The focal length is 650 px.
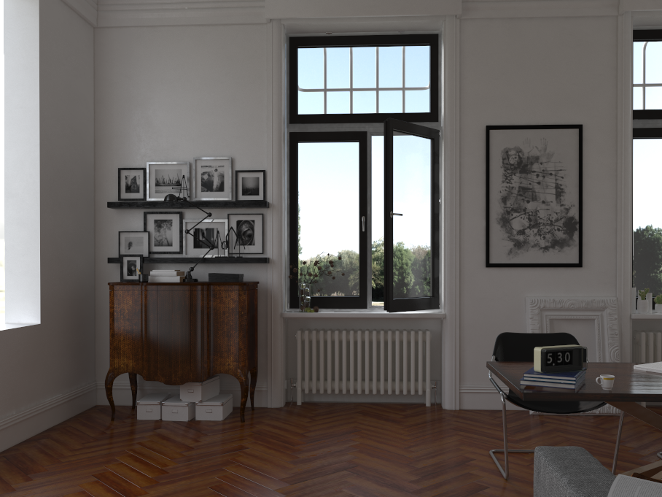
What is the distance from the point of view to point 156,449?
471 cm

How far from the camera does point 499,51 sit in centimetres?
609

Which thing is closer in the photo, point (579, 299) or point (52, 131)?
point (52, 131)

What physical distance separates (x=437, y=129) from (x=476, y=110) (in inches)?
16.9

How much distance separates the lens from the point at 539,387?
10.2 feet

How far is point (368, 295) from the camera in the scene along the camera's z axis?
6374 mm

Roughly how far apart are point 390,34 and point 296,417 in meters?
3.78

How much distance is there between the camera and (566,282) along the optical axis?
598 cm

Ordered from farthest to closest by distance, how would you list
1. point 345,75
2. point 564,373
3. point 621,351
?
point 345,75 → point 621,351 → point 564,373

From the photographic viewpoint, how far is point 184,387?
5.65 metres

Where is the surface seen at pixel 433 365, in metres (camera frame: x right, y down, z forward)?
(1.03, 1.18, 6.42)

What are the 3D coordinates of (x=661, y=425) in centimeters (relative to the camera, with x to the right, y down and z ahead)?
(172, 92, 331)

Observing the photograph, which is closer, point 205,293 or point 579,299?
point 205,293

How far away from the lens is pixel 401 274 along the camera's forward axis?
5948 mm

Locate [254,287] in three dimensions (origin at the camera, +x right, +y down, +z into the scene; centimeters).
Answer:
(-70, 35, 592)

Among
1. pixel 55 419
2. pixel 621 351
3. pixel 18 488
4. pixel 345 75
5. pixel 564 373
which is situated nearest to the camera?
pixel 564 373

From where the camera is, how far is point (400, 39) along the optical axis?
21.1ft

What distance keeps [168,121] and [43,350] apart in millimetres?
2412

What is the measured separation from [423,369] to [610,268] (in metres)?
2.02

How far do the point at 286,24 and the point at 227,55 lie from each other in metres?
0.64

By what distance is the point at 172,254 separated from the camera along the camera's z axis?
6254mm

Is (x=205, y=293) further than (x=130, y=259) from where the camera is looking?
No

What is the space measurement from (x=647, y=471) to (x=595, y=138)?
3.46 meters
